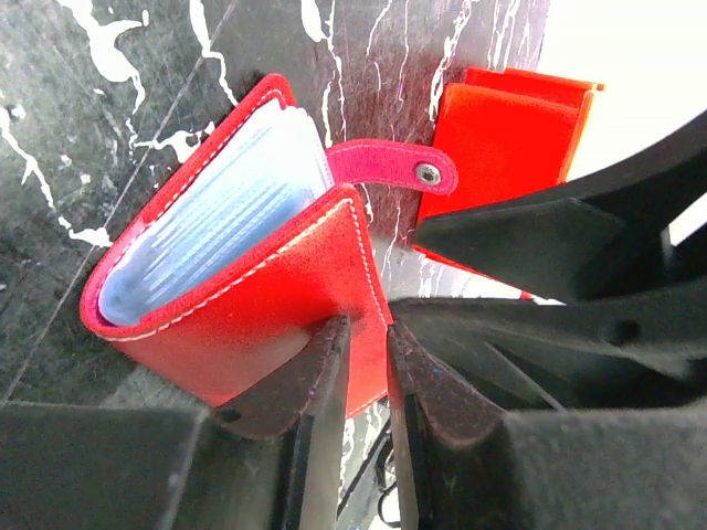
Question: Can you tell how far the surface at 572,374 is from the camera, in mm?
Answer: I'd say 150 mm.

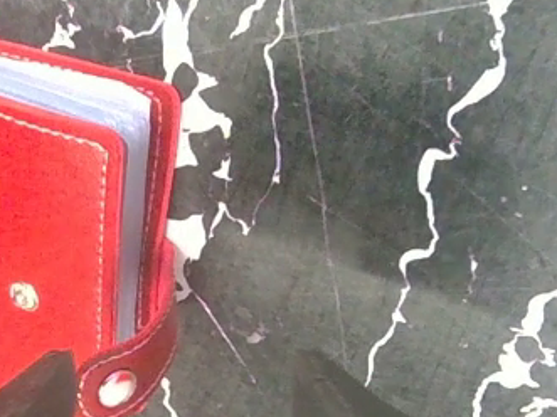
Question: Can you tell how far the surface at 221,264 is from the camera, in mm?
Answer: I'd say 189 mm.

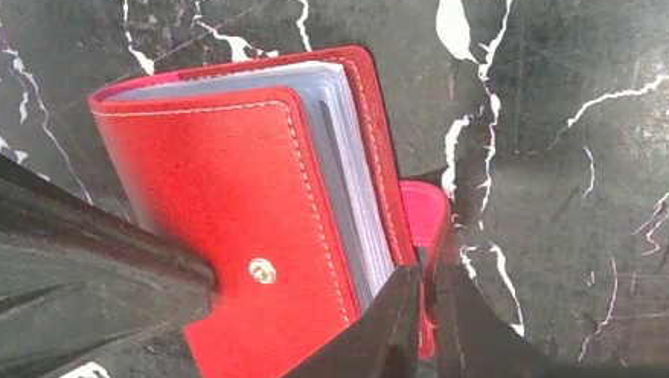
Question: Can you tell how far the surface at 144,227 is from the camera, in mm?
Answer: I'd say 204 mm.

